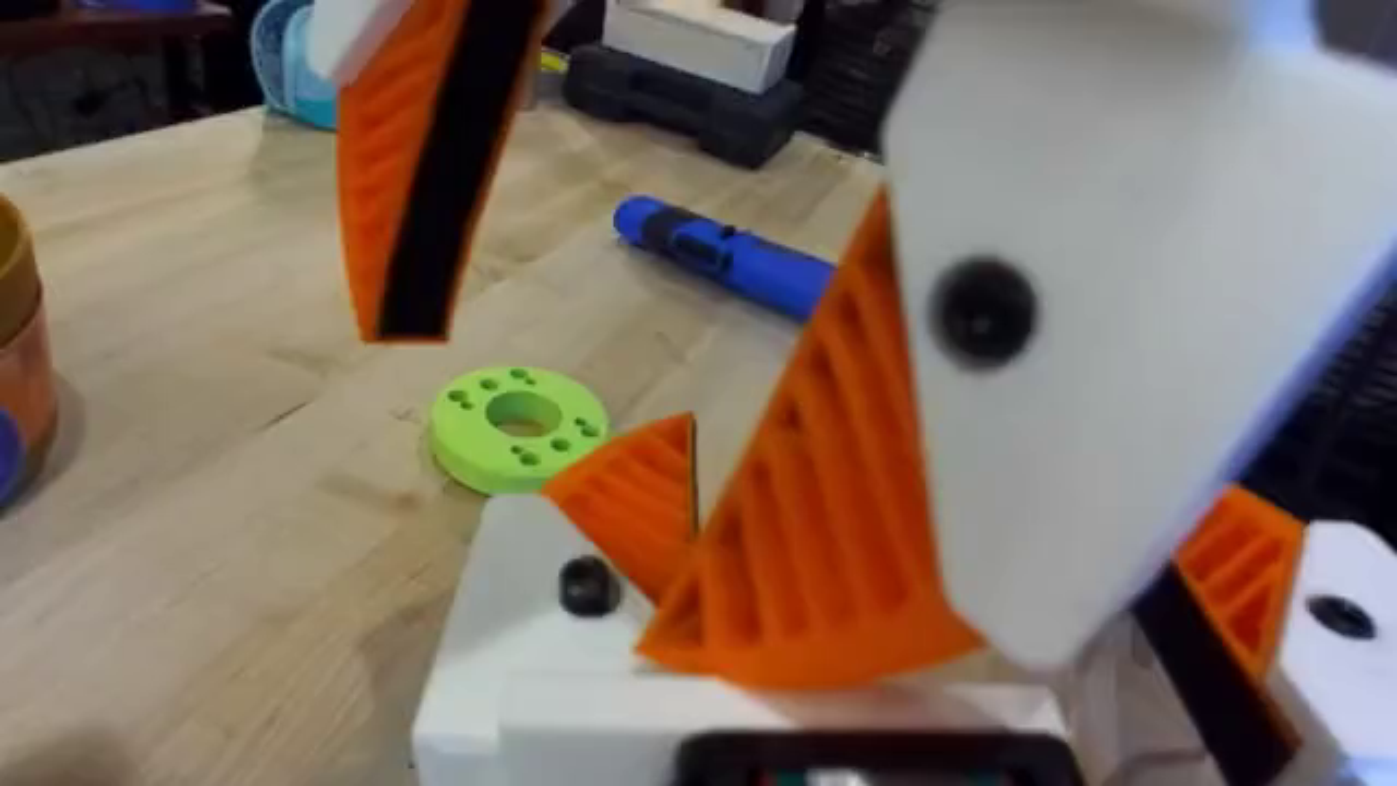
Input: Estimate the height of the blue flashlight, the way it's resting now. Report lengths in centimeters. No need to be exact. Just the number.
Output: 4
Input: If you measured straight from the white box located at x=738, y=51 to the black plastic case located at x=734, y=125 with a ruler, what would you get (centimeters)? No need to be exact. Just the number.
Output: 8
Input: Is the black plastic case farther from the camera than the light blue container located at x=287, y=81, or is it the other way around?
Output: black plastic case
